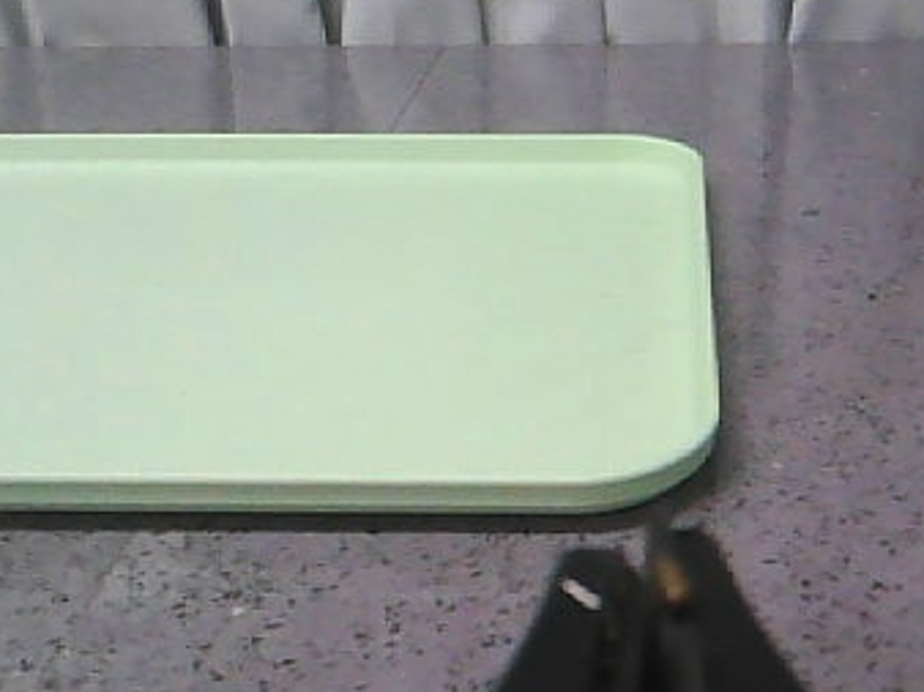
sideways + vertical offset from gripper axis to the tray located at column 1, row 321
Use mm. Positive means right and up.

(-186, -82)

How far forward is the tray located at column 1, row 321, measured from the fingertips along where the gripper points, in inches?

10.7

